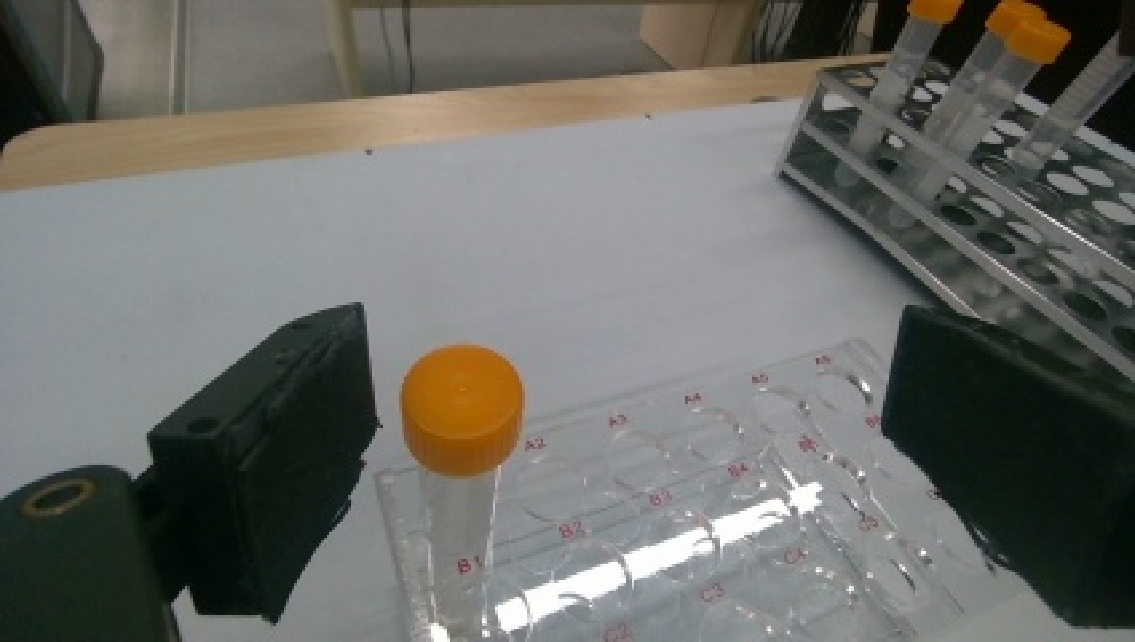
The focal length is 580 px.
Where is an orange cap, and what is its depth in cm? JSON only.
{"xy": [461, 391], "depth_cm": 9.7}
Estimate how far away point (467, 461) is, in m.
0.10
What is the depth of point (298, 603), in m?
0.18
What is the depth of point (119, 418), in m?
0.21
